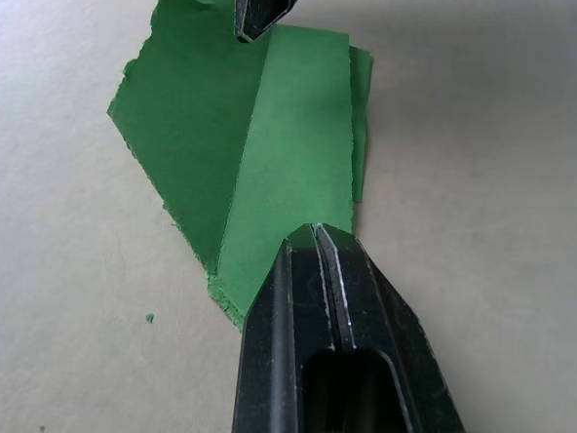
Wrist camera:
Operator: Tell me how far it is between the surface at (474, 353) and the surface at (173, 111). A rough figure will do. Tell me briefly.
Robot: Straight line: 11 cm.
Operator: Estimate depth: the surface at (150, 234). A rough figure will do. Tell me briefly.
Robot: Close to 11 cm.
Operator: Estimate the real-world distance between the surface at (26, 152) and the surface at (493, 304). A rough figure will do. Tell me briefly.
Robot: ~15 cm
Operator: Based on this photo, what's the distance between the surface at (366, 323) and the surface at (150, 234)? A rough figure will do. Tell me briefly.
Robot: My estimate is 7 cm.
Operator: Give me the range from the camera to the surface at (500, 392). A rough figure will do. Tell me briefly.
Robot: 9 cm, roughly.
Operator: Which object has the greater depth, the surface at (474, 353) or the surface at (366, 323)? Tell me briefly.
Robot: The surface at (474, 353) is further.
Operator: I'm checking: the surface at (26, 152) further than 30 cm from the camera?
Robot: nope
